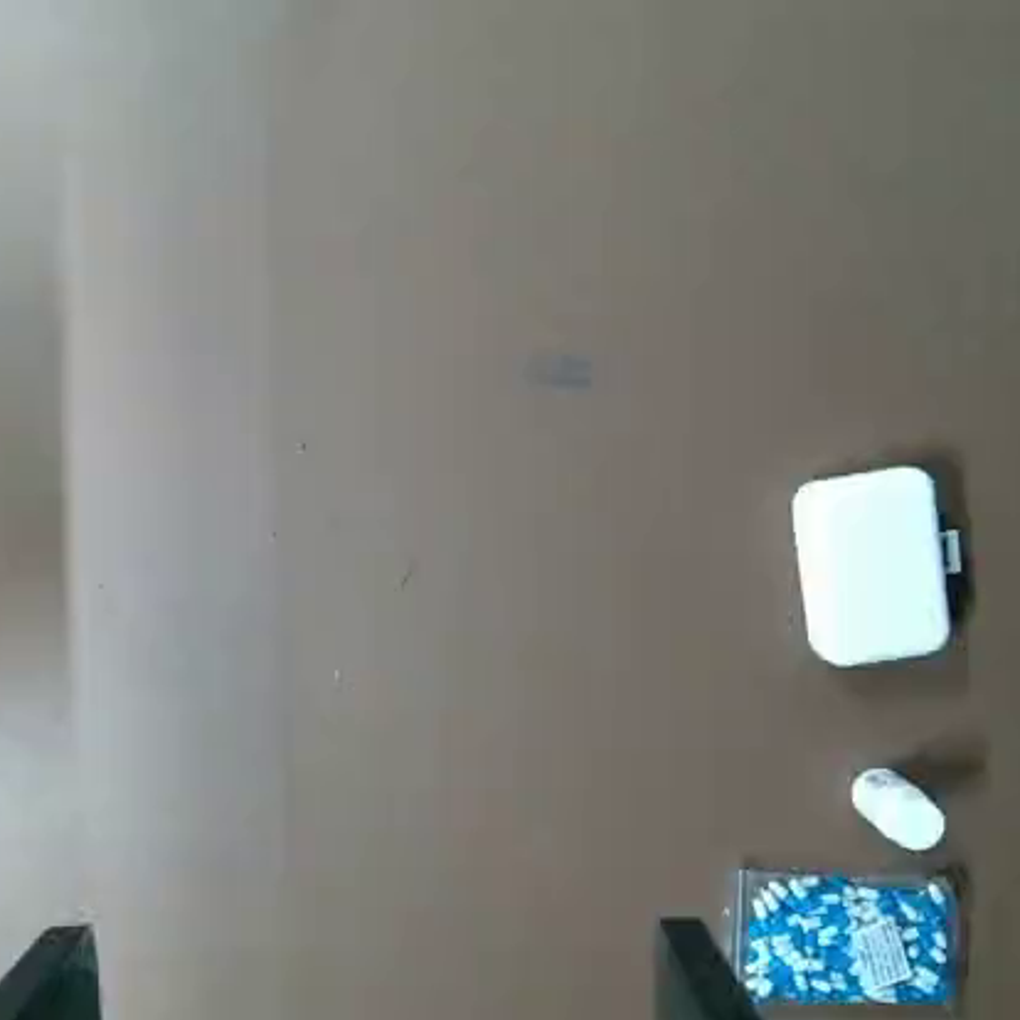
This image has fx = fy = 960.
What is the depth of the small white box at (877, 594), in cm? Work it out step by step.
True size ≈ 10.7 cm
Edges: (862, 474), (887, 662)
Size in pixels = √((887 − 862)² + (662 − 474)²) = 190 px
Distance from the camera = focal length × true size / size in pixels = 960 × 10.7 / 190 = 54.1 cm
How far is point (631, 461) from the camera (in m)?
0.568
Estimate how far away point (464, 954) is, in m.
0.606
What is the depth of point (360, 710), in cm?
59.2
